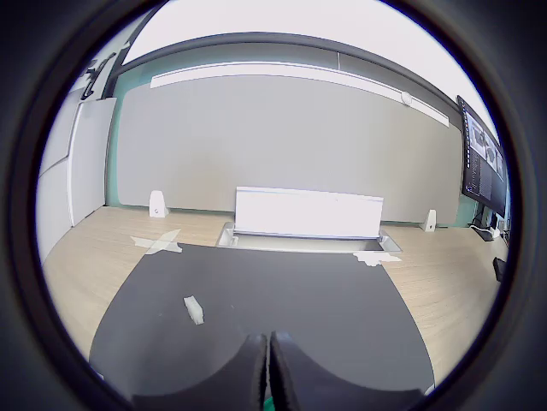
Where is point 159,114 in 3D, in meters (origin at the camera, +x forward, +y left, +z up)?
(0.430, 0.261, 0.220)

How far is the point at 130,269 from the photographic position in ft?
0.955

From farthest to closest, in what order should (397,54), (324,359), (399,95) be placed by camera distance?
(399,95) > (397,54) > (324,359)

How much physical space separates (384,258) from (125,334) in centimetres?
43.5

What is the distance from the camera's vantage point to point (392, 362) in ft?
0.529

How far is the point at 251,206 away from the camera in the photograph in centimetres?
48.9

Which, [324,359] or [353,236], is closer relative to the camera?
[324,359]

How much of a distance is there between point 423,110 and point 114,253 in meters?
0.766

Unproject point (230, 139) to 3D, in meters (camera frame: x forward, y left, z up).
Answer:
(0.462, 0.091, 0.145)

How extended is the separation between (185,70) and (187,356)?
521mm

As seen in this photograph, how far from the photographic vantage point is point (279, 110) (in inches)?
17.49

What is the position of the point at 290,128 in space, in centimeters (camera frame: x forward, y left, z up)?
(45.7, -2.8, 16.7)

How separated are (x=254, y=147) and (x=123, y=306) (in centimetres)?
38.8

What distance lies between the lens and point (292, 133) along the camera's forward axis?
46.1cm

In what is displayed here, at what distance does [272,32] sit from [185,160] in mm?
348

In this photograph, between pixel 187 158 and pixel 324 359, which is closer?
pixel 324 359

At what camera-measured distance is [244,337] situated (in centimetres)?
21.3

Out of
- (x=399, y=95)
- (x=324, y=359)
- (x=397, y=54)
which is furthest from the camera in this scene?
(x=399, y=95)

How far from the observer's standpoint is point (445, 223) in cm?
54.4

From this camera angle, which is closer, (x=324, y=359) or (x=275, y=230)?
(x=324, y=359)

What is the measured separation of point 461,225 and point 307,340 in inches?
29.63

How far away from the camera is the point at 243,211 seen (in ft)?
1.608

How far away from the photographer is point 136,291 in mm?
247
